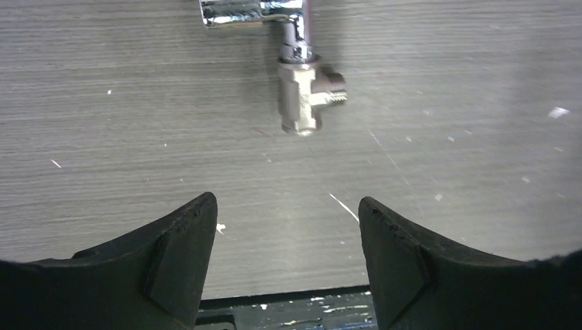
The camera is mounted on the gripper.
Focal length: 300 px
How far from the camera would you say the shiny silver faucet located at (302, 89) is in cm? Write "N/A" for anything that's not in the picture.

16.7

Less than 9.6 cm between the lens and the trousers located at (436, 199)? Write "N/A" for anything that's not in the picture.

N/A

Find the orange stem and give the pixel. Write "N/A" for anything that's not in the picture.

N/A

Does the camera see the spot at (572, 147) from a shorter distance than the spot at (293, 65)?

Nope

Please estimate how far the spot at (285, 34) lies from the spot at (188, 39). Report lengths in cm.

5.7

